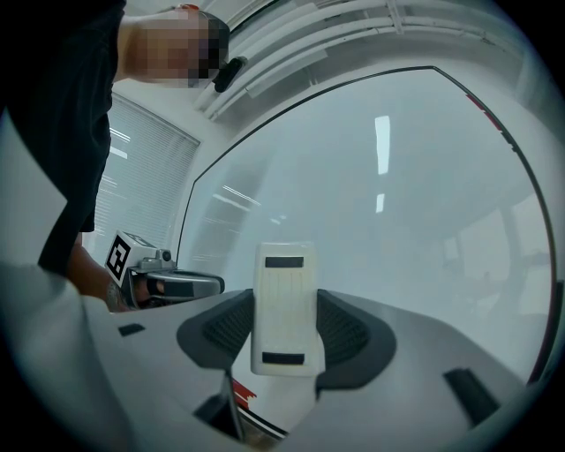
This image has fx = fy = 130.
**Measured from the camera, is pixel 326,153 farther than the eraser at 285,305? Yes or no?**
Yes.

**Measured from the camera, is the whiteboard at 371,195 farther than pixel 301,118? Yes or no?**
No.

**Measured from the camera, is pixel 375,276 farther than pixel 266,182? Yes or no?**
No.

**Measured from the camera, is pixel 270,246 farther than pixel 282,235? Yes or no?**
No.

